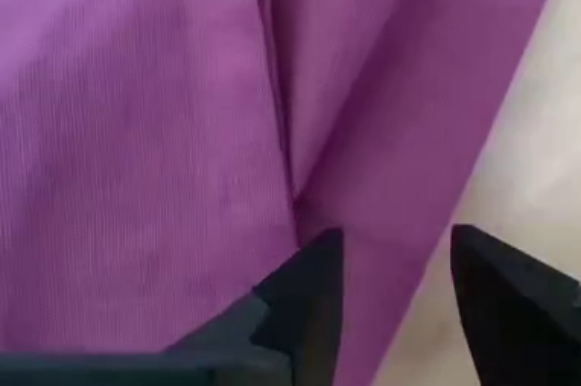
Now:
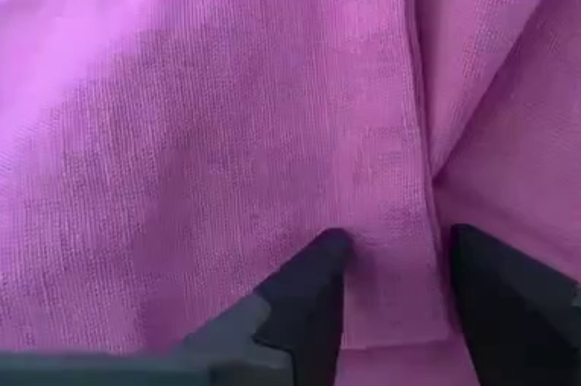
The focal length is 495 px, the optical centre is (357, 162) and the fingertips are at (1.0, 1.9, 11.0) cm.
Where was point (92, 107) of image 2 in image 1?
out of view
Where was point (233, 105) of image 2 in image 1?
[107, 134]
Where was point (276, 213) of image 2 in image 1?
[143, 233]
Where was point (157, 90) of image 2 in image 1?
[34, 118]
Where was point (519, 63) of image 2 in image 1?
[359, 110]
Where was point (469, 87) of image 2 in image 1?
[320, 118]
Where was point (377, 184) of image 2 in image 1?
[242, 206]
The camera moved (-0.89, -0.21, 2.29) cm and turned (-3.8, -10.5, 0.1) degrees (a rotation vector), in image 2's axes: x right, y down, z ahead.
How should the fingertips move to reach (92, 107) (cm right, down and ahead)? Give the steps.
Match in image 1: out of view, so can't triangulate
Depth ≈ 10.9 cm
Right of the camera = (x − centre x) × depth ÷ focal length = (92 − 357) × 10.9 ÷ 495 = -5.8 cm
Down from the camera = (y − centre y) × depth ÷ focal length = (107 − 162) × 10.9 ÷ 495 = -1.2 cm
From the fingertips = (right, down, depth) − fingertips = (-5.8, -1.2, 10.9) − (1.0, 1.9, 11.0) = (-6.8, -3.1, -0.1) cm
Between the fingers? no
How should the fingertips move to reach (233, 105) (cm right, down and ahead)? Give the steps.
Match in image 1: (107, 134)
Lens distortion: too large to triangulate
Depth ≈ 11.2 cm
Right of the camera = (x − centre x) × depth ÷ focal length = (233 − 357) × 11.2 ÷ 495 = -2.8 cm
Down from the camera = (y − centre y) × depth ÷ focal length = (105 − 162) × 11.2 ÷ 495 = -1.3 cm
From the fingertips = (right, down, depth) − fingertips = (-2.8, -1.3, 11.2) − (1.0, 1.9, 11.0) = (-3.8, -3.2, 0.2) cm
Between the fingers? no
